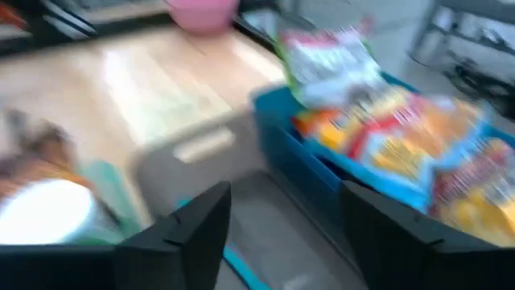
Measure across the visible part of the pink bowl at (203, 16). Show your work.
True span ≈ 12.8 cm
Edges: (171, 16), (232, 16)
Span in the image = 232 - 171 = 61 px
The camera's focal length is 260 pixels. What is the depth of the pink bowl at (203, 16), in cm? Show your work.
Depth = focal length * true span / span in the image = 260 * 12.8 / 61 = 54.6 cm
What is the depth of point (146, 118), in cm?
37.0
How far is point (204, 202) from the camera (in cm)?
8.3
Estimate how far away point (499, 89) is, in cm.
202.2
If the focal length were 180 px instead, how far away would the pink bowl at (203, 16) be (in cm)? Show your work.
Depth = focal length * true span / span in the image = 180 * 12.8 / 61 = 37.8 cm
